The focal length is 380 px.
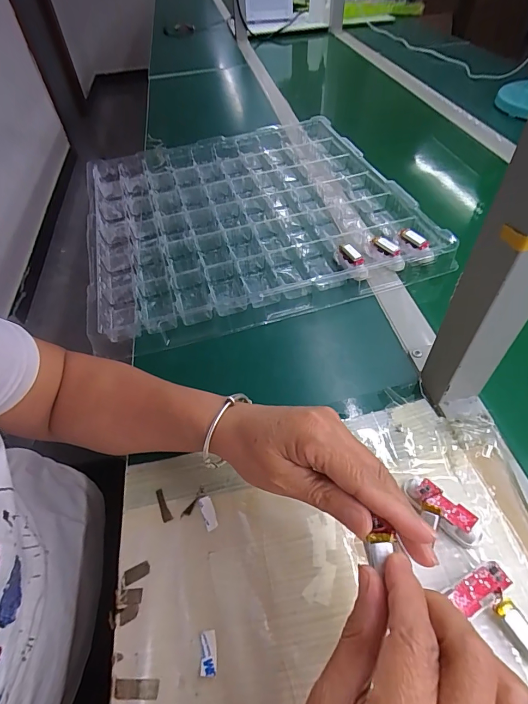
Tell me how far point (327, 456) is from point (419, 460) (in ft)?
0.519

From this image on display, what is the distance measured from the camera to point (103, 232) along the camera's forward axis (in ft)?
1.908

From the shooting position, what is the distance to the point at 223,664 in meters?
0.261

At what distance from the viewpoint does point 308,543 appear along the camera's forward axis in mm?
303

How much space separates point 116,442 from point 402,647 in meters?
0.265

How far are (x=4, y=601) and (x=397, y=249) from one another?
51.6cm

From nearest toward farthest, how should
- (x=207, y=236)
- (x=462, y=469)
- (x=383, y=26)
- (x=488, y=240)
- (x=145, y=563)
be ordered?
(x=488, y=240), (x=145, y=563), (x=462, y=469), (x=207, y=236), (x=383, y=26)

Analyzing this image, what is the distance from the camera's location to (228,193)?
646 millimetres

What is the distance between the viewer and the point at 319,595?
28.2cm

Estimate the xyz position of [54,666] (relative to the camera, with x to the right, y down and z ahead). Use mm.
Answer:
(-179, 268, 329)

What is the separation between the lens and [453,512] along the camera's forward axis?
29.3 centimetres

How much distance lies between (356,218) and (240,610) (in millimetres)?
528

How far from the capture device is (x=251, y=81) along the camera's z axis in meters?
1.117

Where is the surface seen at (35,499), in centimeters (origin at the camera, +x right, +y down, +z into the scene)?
(-24.2, 15.6, 40.5)

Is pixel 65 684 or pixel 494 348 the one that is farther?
pixel 65 684

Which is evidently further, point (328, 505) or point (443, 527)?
point (443, 527)

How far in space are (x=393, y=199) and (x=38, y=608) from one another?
25.85 inches

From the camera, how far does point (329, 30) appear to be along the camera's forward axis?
4.466 feet

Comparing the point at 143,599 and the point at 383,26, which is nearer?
the point at 143,599

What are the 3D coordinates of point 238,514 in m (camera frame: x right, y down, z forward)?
(-0.021, 0.135, 0.320)

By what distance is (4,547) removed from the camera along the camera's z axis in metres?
0.266

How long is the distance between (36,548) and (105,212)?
1.617 ft

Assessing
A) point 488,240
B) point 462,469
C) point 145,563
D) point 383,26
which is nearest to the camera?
point 488,240
